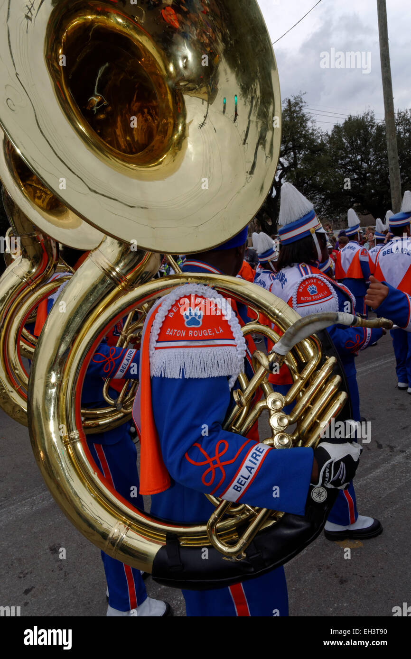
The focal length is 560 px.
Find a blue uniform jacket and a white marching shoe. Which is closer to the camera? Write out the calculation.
Blue uniform jacket: pixel (218, 455), depth ≈ 144.5 cm
White marching shoe: pixel (143, 609), depth ≈ 243.4 cm
Compare the depths: 144.5 < 243.4
Closer to the camera: blue uniform jacket
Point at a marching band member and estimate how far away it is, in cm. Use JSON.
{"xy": [199, 437], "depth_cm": 145.1}
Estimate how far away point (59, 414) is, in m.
1.568
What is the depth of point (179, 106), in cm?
169.0
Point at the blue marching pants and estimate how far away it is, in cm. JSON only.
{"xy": [125, 487], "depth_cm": 250.6}
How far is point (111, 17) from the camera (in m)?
1.645
